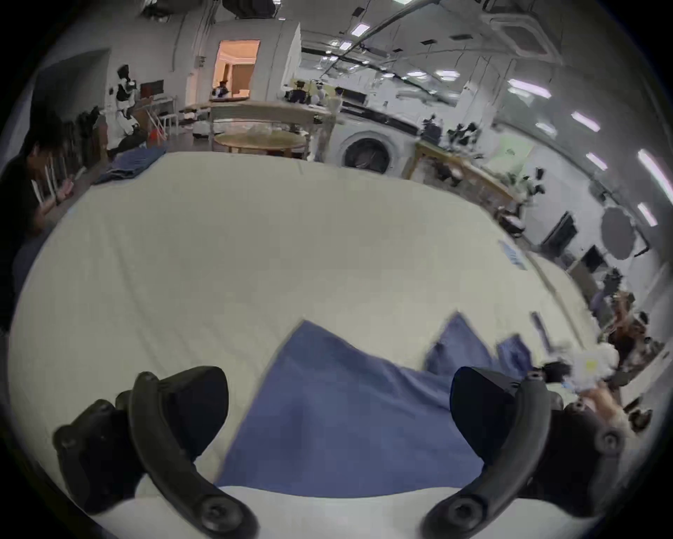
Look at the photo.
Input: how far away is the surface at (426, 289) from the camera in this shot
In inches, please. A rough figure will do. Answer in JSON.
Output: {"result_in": 15}
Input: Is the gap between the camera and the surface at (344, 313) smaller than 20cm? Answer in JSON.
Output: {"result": false}
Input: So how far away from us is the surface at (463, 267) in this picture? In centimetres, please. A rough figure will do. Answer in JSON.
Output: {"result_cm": 48}
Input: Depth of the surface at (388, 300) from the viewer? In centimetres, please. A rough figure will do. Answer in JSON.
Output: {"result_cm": 34}
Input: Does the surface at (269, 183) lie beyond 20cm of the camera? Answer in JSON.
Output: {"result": true}
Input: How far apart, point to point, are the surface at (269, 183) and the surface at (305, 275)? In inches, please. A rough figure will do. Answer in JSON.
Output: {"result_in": 13}
